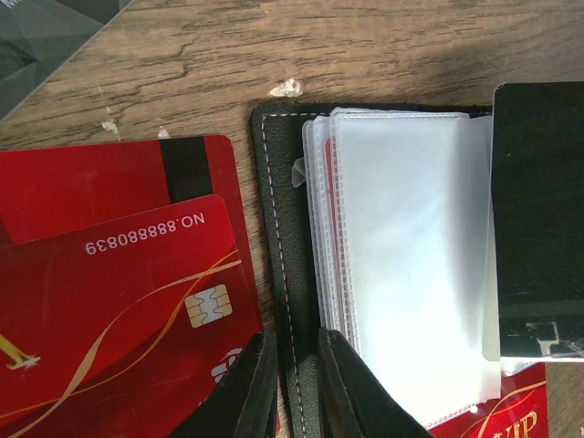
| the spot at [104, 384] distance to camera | 3.2 inches |
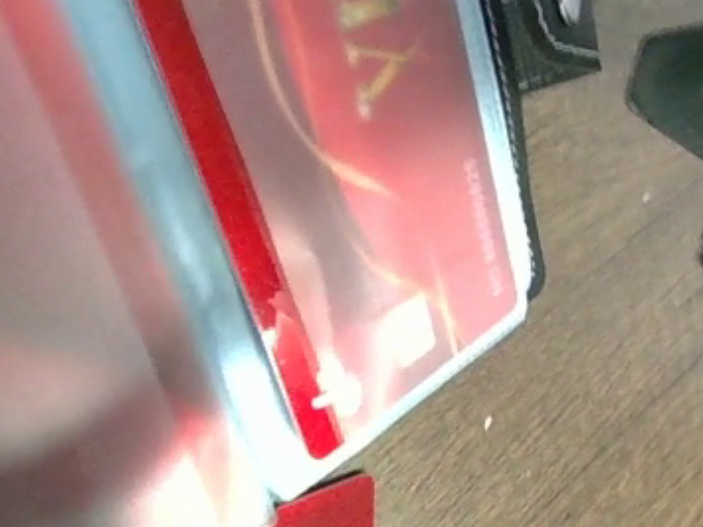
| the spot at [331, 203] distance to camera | 4.7 inches |
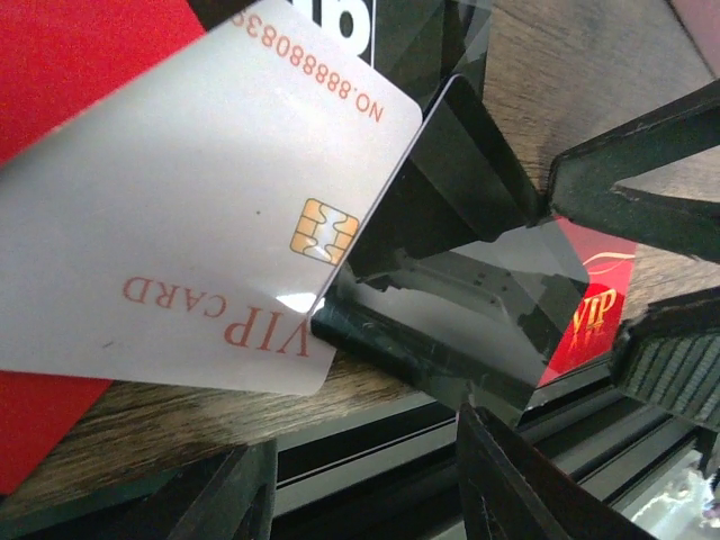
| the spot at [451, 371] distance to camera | 4.0 inches |
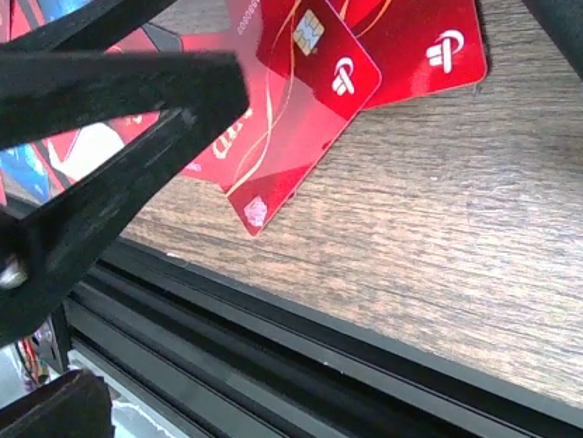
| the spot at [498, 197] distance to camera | 5.0 inches |
